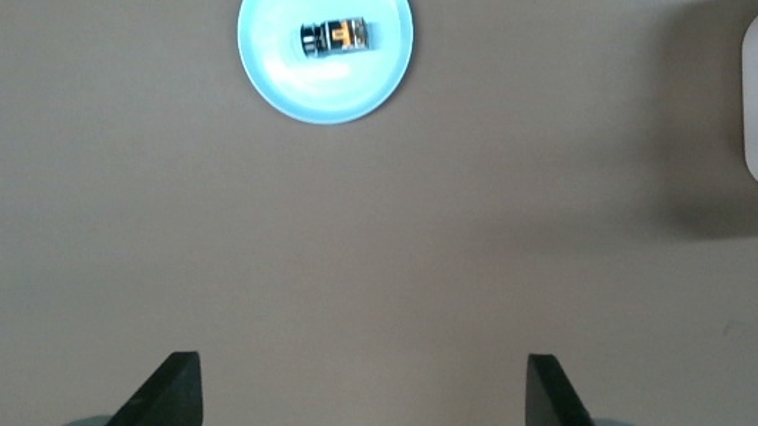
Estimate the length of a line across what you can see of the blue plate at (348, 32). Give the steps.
Physical span ≈ 18.4 cm
Endpoints: (238, 32), (412, 32)
Span in pixels = 412 - 238 = 174 px
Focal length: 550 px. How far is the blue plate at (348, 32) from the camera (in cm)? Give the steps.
Depth = focal length * physical span / span in pixels = 550 * 18.4 / 174 = 58.2 cm
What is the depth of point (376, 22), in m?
0.58
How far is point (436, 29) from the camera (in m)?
0.59
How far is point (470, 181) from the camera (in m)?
0.61
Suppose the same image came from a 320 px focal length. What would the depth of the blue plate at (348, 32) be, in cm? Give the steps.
Depth = focal length * physical span / span in pixels = 320 * 18.4 / 174 = 33.8 cm
